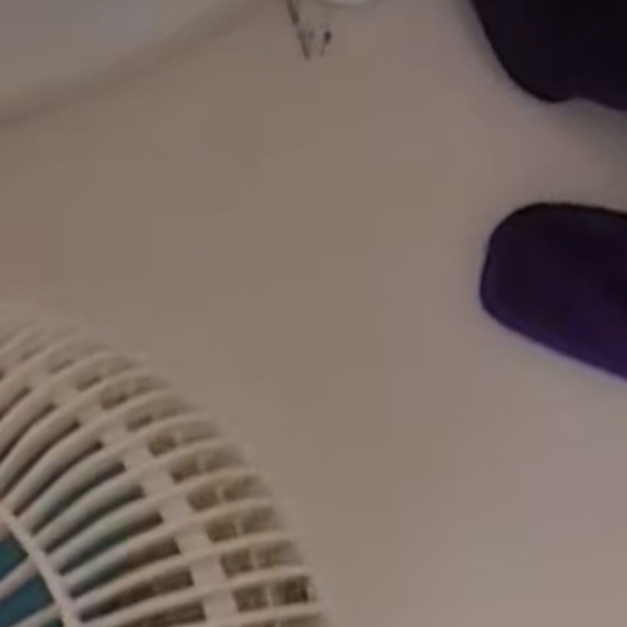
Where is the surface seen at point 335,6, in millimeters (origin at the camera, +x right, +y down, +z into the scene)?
(8, -117, 416)

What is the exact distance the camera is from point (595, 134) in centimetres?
40.6

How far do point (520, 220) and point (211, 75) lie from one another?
124 mm

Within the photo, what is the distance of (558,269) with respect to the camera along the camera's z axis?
0.386 meters

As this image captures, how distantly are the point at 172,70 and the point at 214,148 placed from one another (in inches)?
1.37

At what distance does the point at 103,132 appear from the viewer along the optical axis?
41.2 centimetres

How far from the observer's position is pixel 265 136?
420 millimetres

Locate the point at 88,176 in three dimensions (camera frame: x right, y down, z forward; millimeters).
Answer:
(-87, -53, 423)

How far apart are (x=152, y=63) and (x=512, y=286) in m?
0.152

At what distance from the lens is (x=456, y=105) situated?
0.414 metres

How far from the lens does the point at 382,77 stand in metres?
0.414

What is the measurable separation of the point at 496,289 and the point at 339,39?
0.359ft

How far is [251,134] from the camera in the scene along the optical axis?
42.0cm

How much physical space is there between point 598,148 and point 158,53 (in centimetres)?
16.2

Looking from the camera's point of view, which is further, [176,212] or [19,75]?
[176,212]

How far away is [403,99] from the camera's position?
416mm

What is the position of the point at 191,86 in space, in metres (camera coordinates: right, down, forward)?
(-0.046, -0.085, 0.410)

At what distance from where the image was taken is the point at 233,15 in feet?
1.320
